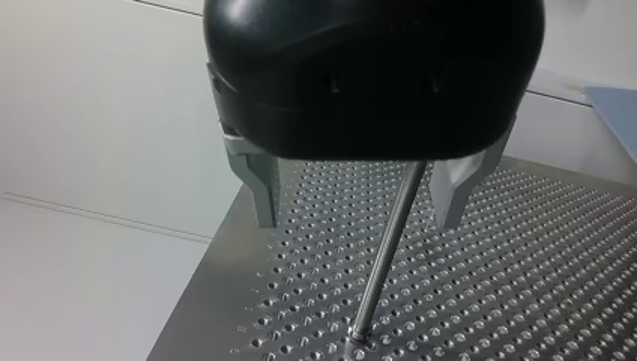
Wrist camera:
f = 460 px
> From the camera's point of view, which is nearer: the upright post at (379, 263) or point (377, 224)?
The upright post at (379, 263)
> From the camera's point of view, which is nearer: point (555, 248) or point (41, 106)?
Point (555, 248)
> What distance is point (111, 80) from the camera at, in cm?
123 cm
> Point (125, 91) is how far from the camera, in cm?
124 cm
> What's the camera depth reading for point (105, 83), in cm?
123 cm
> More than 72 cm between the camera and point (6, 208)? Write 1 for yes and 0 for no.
1
